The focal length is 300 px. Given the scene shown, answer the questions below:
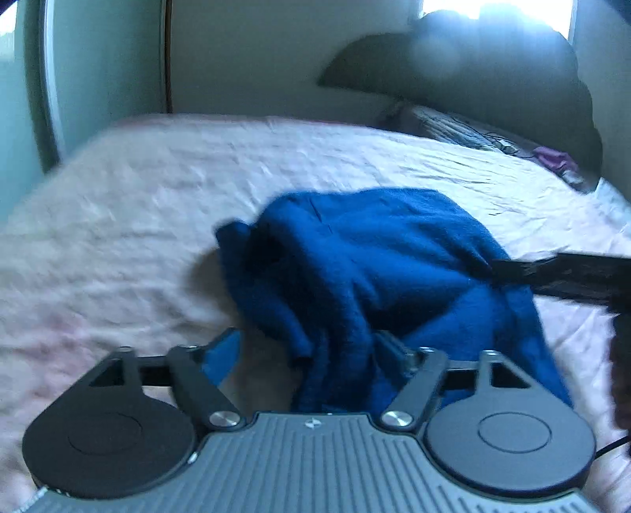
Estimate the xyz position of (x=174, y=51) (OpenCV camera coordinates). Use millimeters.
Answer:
(-650, -1010, 1016)

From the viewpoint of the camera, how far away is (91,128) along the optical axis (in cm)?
68.7

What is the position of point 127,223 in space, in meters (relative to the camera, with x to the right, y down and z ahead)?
(-0.188, -0.042, 0.257)

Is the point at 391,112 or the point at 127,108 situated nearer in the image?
the point at 127,108

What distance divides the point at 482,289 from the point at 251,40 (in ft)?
4.543

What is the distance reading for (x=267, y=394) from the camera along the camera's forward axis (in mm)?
158

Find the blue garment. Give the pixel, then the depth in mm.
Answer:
(375, 268), 189 mm

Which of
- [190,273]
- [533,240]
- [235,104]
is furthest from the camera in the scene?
[235,104]

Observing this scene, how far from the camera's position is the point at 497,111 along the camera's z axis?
3.937ft

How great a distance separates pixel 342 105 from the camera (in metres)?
1.249

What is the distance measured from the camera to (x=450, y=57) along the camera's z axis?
1044 mm

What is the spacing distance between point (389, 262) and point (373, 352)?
7.2 cm

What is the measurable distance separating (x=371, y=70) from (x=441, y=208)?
1.209 m

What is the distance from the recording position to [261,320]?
18.5 cm

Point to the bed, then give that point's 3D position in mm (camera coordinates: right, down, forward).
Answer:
[138, 221], at (-176, -44, 262)

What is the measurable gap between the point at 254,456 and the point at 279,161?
1.285 ft

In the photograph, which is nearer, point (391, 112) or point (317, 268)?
point (317, 268)

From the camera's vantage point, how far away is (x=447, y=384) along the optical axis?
0.271ft

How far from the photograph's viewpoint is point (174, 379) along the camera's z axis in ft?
0.250
